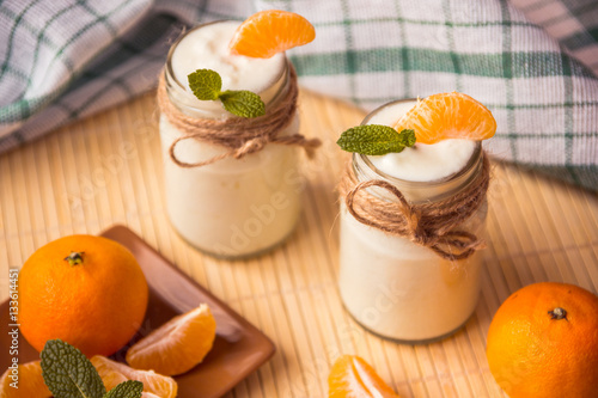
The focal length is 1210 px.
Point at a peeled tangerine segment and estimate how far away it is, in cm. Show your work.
Location: (449, 118)
Opposite edges: (398, 120), (495, 121)
Size in the image = sqrt((495 - 398)**2 + (121 - 120)**2) = 97 px
Physical size ~ 4.1 cm
Distance from the camera = focal length * physical size / size in the image = 1210 * 4.1 / 97 = 51.1 cm
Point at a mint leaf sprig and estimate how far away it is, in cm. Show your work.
Location: (376, 140)
Opposite edges: (336, 141), (414, 139)
Size in the image = sqrt((414 - 336)**2 + (141 - 139)**2) = 78 px
Physical size ~ 3.3 cm
Distance from the camera = focal length * physical size / size in the image = 1210 * 3.3 / 78 = 51.2 cm
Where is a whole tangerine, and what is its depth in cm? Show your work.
Location: (81, 294)
Opposite edges: (19, 294), (147, 295)
Size in the image = sqrt((147 - 19)**2 + (295 - 294)**2) = 128 px
Physical size ~ 5.7 cm
Distance from the camera = focal length * physical size / size in the image = 1210 * 5.7 / 128 = 53.9 cm
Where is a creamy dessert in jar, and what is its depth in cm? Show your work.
Location: (410, 261)
Opposite edges: (403, 340), (415, 103)
Size in the image = sqrt((415 - 403)**2 + (340 - 103)**2) = 237 px
Physical size ~ 10.8 cm
Distance from the camera = focal length * physical size / size in the image = 1210 * 10.8 / 237 = 55.1 cm
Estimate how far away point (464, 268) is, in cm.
55.7
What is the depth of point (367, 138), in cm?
51.5
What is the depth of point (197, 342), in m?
0.560
